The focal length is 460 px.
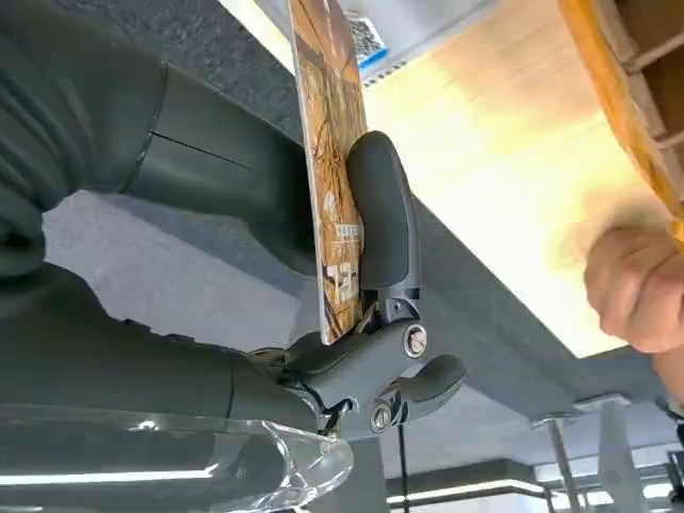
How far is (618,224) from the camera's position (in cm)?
33.3

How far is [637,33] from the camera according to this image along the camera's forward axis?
127 mm

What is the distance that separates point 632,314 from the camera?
289 mm

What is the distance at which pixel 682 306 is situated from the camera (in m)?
0.269

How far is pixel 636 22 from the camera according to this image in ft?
0.421

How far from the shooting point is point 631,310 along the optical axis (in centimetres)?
28.9
